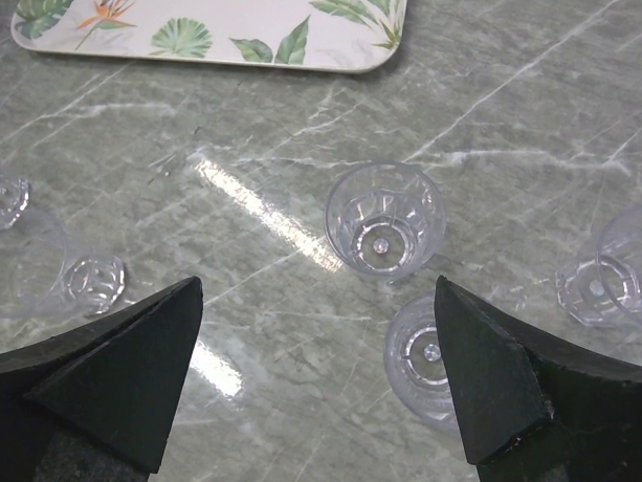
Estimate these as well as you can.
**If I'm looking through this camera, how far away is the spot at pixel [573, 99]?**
Approx. 38.0 centimeters

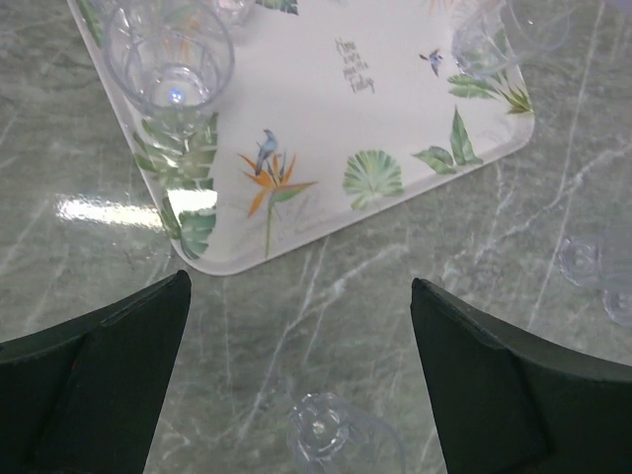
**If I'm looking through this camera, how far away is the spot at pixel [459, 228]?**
Approx. 44.5 centimeters

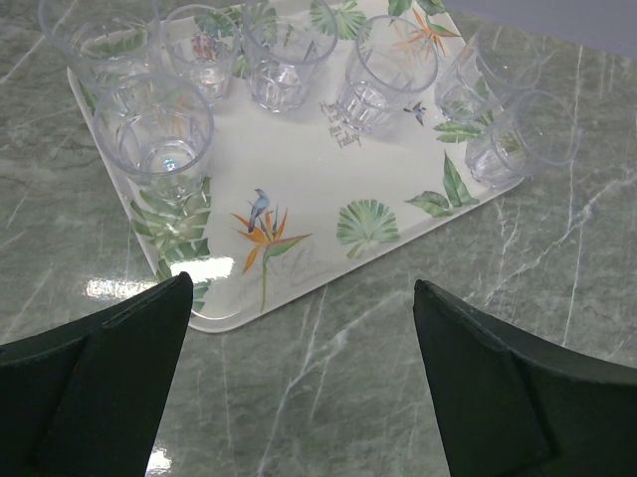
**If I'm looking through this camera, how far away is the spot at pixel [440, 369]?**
Approx. 11.6 centimeters

